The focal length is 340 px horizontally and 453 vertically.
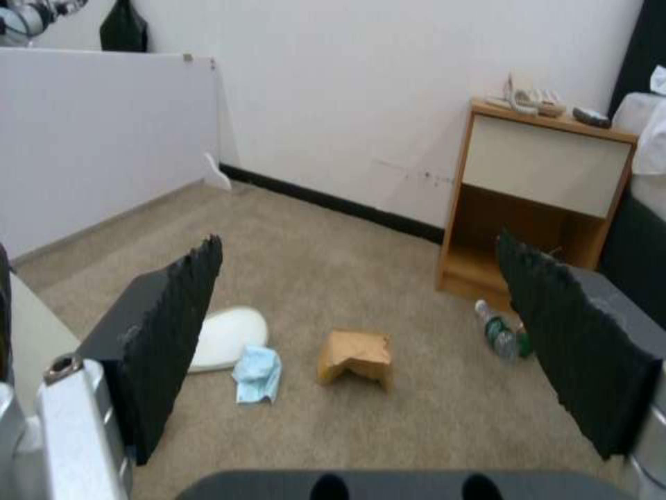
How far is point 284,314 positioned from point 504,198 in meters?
0.824

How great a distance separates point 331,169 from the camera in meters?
1.430

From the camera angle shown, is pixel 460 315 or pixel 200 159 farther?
pixel 200 159

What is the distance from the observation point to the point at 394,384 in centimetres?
75.7

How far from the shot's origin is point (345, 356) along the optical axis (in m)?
0.691

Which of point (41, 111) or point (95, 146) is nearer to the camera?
point (41, 111)

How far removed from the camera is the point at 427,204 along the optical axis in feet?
4.357

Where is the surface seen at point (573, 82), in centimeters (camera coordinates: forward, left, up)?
(107.0, -75.5, 40.0)

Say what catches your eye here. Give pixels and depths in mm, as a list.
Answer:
- white slipper [229,336]: 751 mm
- light-blue cloth [258,371]: 691 mm

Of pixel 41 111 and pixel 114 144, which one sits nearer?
pixel 41 111

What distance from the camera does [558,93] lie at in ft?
3.581

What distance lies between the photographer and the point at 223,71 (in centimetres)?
150.3

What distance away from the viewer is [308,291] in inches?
38.89

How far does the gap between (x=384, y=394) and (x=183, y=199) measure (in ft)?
3.399

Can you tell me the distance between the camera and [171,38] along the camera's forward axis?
5.098 feet

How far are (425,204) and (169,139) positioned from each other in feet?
3.360

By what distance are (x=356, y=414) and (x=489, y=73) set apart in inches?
38.22

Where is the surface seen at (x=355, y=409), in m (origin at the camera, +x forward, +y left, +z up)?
(0.691, -0.040, -0.245)
